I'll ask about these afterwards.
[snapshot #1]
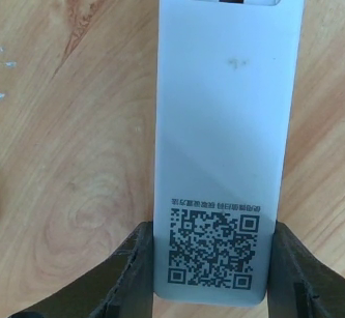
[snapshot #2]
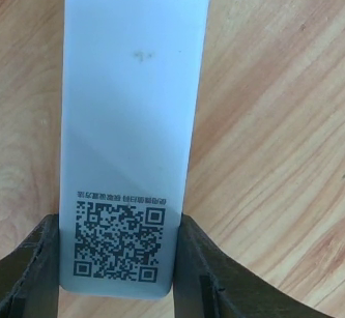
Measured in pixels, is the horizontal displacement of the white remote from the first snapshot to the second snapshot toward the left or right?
Left.
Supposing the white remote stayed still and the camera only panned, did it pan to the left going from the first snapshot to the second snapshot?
No.
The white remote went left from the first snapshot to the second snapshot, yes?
Yes.
